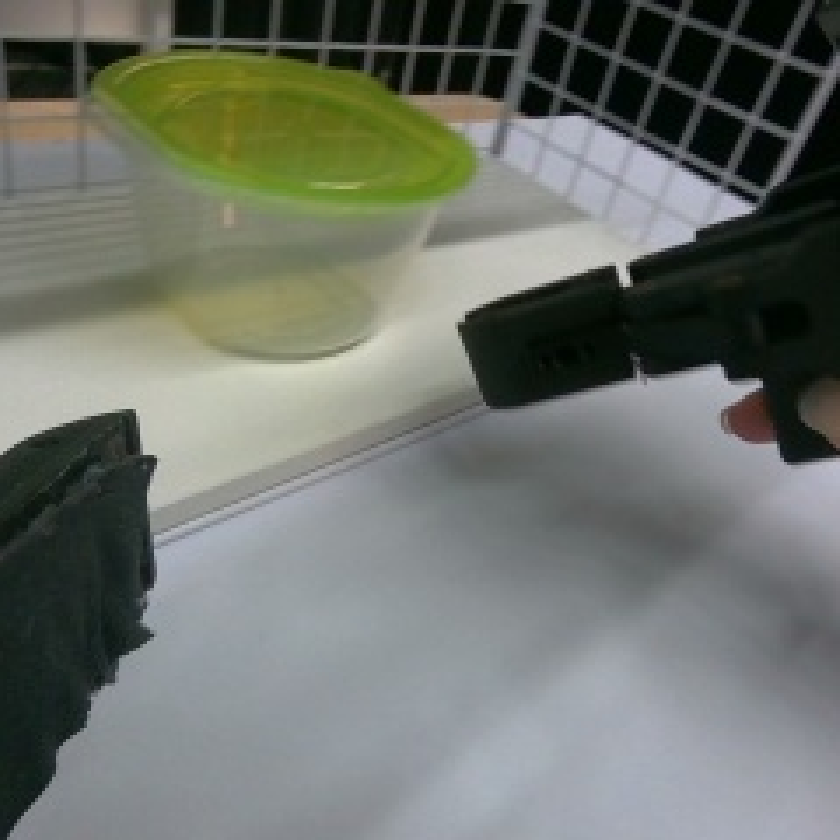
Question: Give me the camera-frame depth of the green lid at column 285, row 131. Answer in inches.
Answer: 9.7 inches.

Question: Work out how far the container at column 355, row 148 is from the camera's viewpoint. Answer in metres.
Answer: 0.248 metres.

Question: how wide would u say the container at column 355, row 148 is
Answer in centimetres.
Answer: 9.8 centimetres.

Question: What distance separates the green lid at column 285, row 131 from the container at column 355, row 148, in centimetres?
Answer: 2.3 centimetres.

